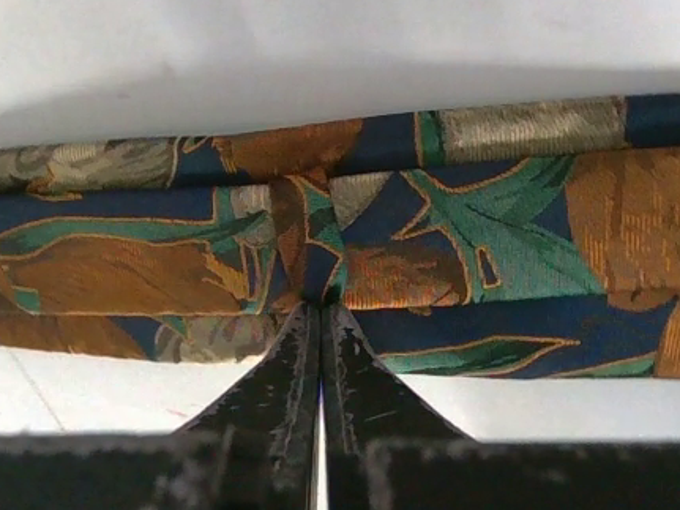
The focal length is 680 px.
Q: Camera-wise, the surface at x=392, y=269 or the surface at x=257, y=397, which is closer?
1. the surface at x=392, y=269 2. the surface at x=257, y=397
A: 2
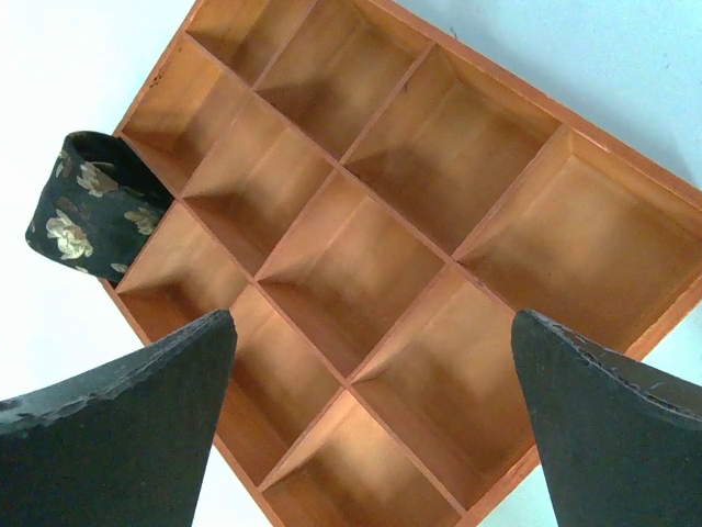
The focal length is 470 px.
Q: Camera-wise, the surface at x=487, y=80 or the surface at x=291, y=152, which is closer?
1. the surface at x=487, y=80 2. the surface at x=291, y=152
A: 1
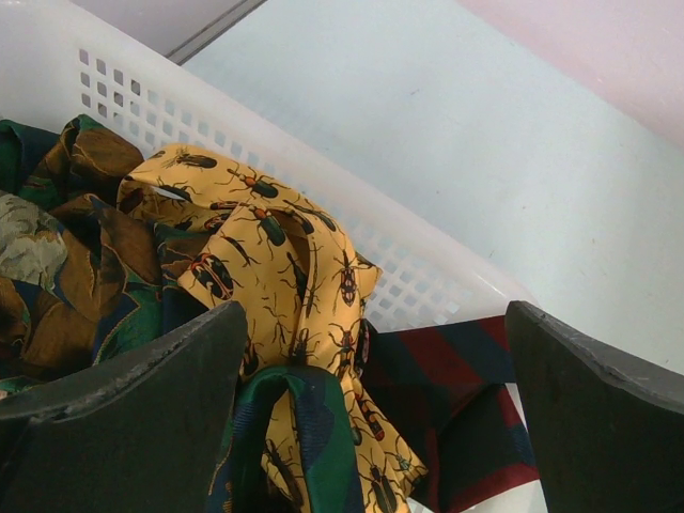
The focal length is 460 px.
Q: Camera-wise, the surface at x=422, y=393 or the surface at x=165, y=294, which is closer?
1. the surface at x=165, y=294 2. the surface at x=422, y=393
A: 1
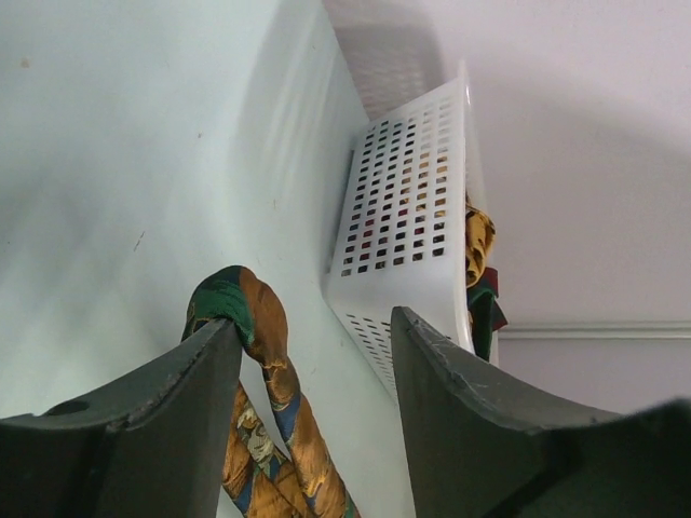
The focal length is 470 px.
Q: Camera-wise, the surface at x=296, y=234 or the surface at x=568, y=107, which is closer?
1. the surface at x=568, y=107 2. the surface at x=296, y=234
A: 2
